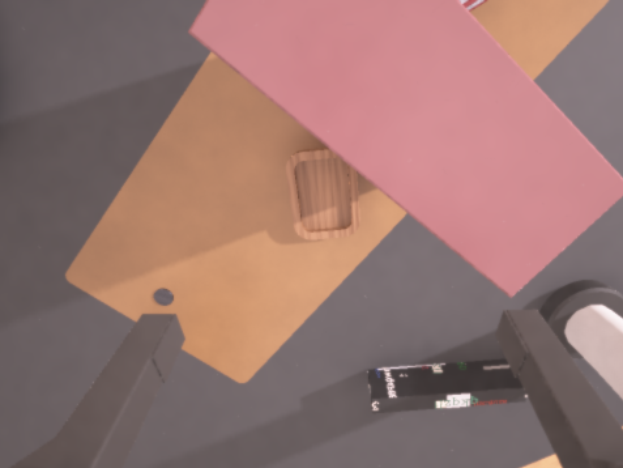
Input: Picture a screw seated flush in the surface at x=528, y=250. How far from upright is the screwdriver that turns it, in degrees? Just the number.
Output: 0
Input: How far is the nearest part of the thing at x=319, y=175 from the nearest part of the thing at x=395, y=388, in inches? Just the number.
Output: 6.8
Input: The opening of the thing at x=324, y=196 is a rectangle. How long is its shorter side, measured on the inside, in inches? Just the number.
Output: 1.9
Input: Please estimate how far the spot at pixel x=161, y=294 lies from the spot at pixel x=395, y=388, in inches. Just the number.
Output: 10.4
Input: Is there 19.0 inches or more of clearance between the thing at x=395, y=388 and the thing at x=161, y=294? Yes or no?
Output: no
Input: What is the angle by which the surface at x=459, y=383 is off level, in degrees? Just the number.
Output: 90
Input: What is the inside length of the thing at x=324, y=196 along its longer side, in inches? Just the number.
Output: 2.6
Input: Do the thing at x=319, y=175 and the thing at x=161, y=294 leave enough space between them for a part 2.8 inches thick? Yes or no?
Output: yes
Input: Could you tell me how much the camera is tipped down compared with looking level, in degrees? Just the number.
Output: 69
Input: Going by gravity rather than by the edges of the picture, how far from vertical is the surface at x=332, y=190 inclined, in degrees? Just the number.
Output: 90
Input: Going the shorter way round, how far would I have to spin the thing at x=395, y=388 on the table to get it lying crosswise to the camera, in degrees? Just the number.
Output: 6
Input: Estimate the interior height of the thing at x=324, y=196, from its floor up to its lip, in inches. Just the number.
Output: 0.3
